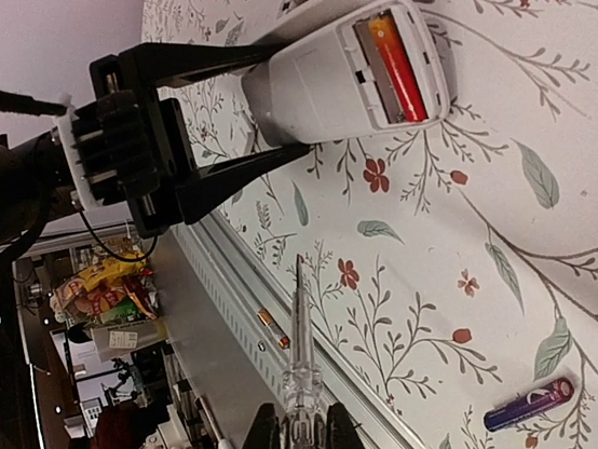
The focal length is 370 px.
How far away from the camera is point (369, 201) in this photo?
0.615 feet

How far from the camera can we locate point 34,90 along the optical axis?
564mm

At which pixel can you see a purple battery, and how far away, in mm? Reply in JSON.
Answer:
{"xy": [529, 404], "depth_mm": 113}

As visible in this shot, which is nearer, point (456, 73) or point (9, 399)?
point (456, 73)

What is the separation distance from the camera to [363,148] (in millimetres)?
184

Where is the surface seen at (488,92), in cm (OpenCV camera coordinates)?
(7.1, -5.0, 12.1)

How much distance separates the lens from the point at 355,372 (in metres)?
0.222

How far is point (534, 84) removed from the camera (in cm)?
10.4

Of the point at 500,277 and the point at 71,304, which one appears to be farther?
the point at 71,304

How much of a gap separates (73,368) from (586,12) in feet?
13.720

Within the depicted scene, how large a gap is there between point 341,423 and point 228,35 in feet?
1.015

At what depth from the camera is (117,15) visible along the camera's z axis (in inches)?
23.00

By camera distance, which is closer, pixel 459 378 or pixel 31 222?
pixel 459 378

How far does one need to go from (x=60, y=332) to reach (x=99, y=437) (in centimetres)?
203.3

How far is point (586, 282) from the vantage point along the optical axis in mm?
100

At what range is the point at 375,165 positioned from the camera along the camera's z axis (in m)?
0.179

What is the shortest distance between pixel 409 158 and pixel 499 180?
4.6 cm

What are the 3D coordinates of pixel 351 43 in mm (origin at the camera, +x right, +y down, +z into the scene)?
(22, -75, 140)
